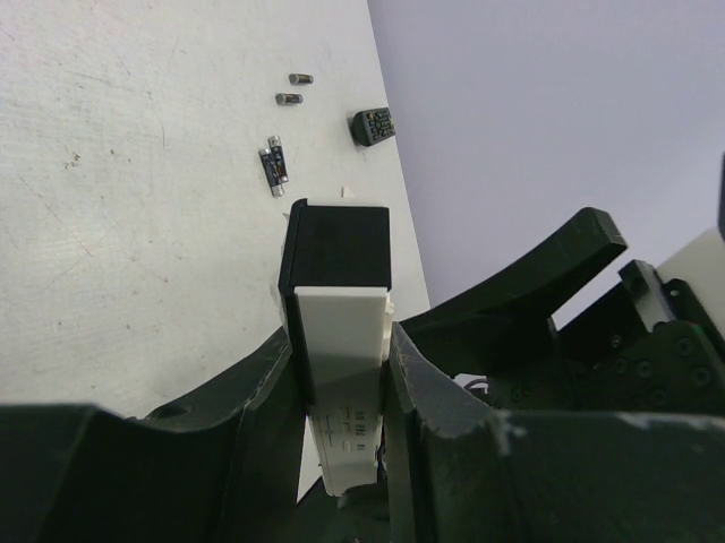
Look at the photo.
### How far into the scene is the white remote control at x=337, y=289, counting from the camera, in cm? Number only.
8.8

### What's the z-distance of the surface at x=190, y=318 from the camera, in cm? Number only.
28.6

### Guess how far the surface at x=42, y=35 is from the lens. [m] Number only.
0.225

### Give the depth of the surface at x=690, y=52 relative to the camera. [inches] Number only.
25.6

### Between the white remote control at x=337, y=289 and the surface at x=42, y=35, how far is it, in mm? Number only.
244

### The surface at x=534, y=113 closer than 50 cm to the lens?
no

